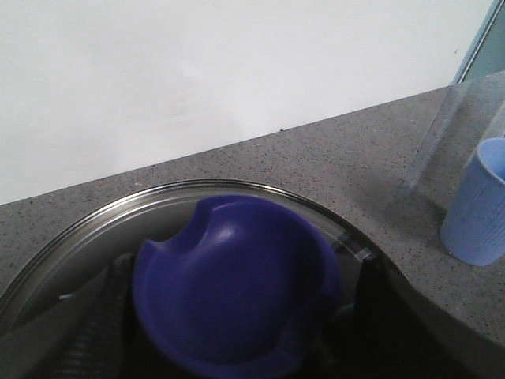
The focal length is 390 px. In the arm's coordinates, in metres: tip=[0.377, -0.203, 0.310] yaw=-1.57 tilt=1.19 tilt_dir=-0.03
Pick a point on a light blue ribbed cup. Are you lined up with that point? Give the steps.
Light blue ribbed cup: at (472, 232)
Going straight down, the gripper lands at: (249, 293)
Gap right in the image ~ 0.219 m
Gap up in the image ~ 0.165 m
Image right, in the arm's axes = (cos(yaw), sin(yaw)) = (cos(-1.57), sin(-1.57)) = (0.001, -1.000)
Image up, in the arm's axes = (-sin(yaw), cos(yaw)) = (1.000, 0.001)
Move = gap right * image right + gap up * image up = 0.219 * (0.001, -1.000) + 0.165 * (1.000, 0.001) = (0.165, -0.219) m
Goal = tip + move = (0.377, -0.203) + (0.165, -0.219) = (0.542, -0.422) m
Distance to move = sqrt(0.165**2 + (-0.219)**2) = 0.274 m
Lined up (within 0.02 m)? 0.274 >= 0.02, so no
